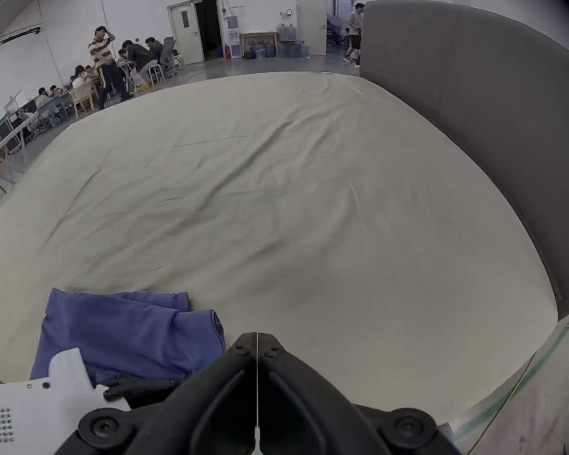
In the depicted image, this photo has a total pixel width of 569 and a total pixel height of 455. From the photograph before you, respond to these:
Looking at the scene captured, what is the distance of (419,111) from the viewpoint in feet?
2.397

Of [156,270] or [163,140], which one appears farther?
[163,140]

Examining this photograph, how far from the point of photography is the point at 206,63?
4957mm

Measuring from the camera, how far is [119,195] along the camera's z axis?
0.377m

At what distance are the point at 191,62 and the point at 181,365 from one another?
25.257 ft

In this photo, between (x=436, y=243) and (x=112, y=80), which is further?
(x=112, y=80)

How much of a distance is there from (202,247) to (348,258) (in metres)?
0.205

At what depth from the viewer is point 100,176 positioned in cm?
43.5

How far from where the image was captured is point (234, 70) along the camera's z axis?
12.784 feet

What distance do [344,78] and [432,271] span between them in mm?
1148

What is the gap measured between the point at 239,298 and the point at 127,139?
666 mm

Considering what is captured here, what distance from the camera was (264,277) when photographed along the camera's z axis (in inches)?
10.68

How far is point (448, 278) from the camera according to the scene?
0.896ft

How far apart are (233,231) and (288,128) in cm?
35.7

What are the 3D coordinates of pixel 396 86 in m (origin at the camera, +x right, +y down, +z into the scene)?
(0.541, -0.659, 0.825)

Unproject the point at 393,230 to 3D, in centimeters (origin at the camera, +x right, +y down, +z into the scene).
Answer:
(17.4, 0.3, 32.9)

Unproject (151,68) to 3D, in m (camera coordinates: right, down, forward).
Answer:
(-2.610, -3.410, 3.260)

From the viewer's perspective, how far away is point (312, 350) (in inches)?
8.50

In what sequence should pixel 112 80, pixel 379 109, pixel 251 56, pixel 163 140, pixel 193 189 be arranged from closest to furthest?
pixel 193 189 → pixel 163 140 → pixel 379 109 → pixel 112 80 → pixel 251 56

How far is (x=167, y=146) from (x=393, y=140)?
1.970 ft

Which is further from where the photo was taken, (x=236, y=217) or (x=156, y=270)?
(x=236, y=217)

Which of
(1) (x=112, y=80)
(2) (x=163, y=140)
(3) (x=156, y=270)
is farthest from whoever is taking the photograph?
(1) (x=112, y=80)

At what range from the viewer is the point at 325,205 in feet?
1.170
